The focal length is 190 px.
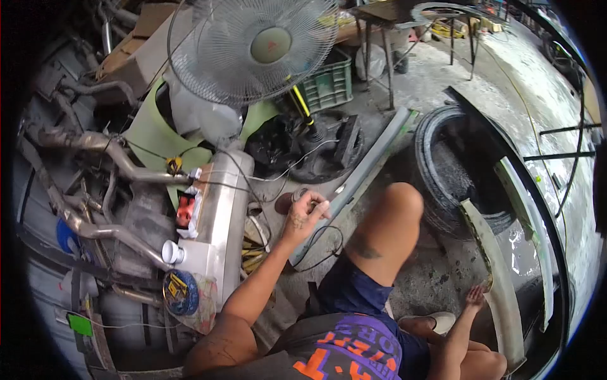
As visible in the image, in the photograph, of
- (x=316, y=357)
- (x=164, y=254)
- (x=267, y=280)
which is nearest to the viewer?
(x=316, y=357)

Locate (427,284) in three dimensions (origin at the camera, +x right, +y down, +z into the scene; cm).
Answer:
(47.9, 39.8, 63.8)

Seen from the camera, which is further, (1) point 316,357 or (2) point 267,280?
(2) point 267,280

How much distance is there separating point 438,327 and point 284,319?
69.3 centimetres

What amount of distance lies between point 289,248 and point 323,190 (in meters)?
0.583

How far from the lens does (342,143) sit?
0.928m

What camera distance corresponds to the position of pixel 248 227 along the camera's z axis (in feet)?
3.318

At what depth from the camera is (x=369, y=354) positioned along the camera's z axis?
0.250 m

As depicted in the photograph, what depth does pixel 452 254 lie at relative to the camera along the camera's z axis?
2.110ft

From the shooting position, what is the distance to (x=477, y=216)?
468 mm

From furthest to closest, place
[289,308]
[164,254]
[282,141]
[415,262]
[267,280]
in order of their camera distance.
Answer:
[282,141] → [289,308] → [415,262] → [164,254] → [267,280]

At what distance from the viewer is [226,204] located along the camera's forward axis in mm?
771

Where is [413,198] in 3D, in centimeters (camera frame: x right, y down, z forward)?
(20.7, 1.9, 36.3)

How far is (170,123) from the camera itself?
0.818 m

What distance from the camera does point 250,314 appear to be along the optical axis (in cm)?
35.9

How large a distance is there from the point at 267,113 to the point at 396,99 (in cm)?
82.7

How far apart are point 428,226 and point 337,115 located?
0.785 metres

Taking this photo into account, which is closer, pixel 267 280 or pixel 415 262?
pixel 267 280

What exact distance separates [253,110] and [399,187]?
41.44 inches

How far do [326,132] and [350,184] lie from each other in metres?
0.328

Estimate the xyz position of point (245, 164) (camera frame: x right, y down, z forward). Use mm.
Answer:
(-321, -119, 888)

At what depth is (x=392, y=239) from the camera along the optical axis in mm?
363

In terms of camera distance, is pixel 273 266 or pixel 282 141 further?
pixel 282 141
